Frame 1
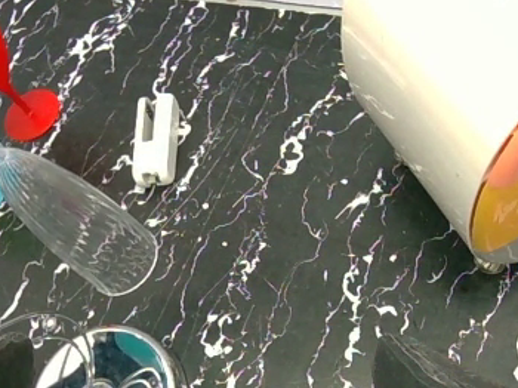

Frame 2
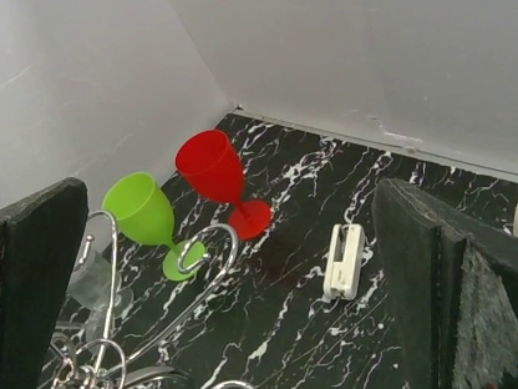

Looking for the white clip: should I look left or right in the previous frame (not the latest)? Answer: Left.
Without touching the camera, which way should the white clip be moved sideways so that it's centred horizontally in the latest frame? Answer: Left.
